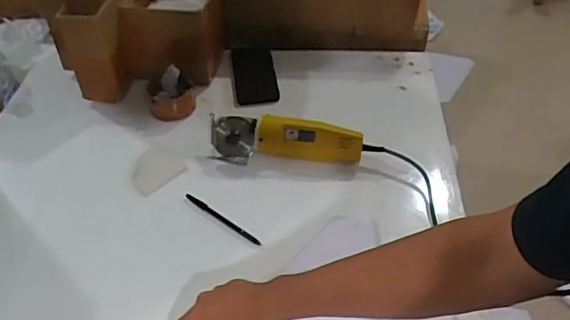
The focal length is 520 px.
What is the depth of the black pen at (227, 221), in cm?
74.3
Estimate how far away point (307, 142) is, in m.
0.795
